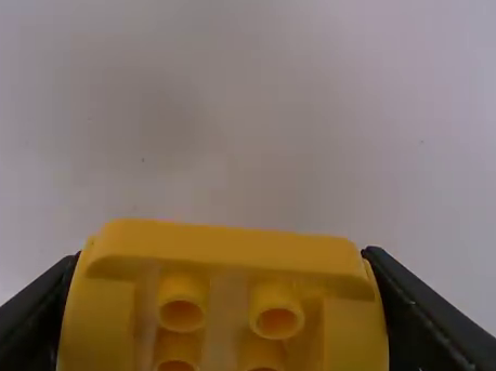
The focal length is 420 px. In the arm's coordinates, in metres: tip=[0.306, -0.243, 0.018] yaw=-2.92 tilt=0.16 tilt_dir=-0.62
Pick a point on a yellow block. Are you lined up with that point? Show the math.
Yellow block: pixel (225, 242)
Spot straight below the gripper: (220, 276)
Gap right in the picture ≈ 0.003 m
Gap up in the picture ≈ 0.016 m
Picture right, in the arm's axes = (cos(yaw), sin(yaw)) = (cos(-2.92), sin(-2.92)) = (-0.976, -0.220)
Picture up, in the arm's axes = (-sin(yaw), cos(yaw)) = (0.220, -0.976)
Move = gap right × picture right + gap up × picture up = 0.003 × (-0.976, -0.220) + 0.016 × (0.220, -0.976) = (0.001, -0.016) m
Target = tip + move = (0.306, -0.243) + (0.001, -0.016) = (0.307, -0.259) m
Length of the move = √(0.001² + (-0.016)²) = 0.016 m
Lined up (within 0.02 m)? 0.016 < 0.02, so yes
